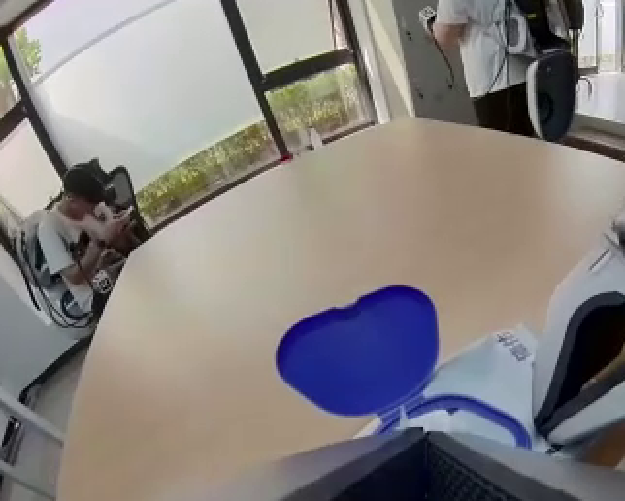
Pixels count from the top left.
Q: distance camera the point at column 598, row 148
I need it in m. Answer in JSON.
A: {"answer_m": 1.482}
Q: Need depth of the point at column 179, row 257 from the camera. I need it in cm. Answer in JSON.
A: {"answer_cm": 67.4}
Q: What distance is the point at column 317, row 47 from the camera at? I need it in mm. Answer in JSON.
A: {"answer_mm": 2598}
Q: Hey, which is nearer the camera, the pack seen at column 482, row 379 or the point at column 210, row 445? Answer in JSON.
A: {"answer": "pack seen at column 482, row 379"}
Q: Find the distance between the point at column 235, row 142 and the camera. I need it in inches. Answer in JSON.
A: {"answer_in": 110.7}
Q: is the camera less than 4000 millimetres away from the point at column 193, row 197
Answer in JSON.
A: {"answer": true}
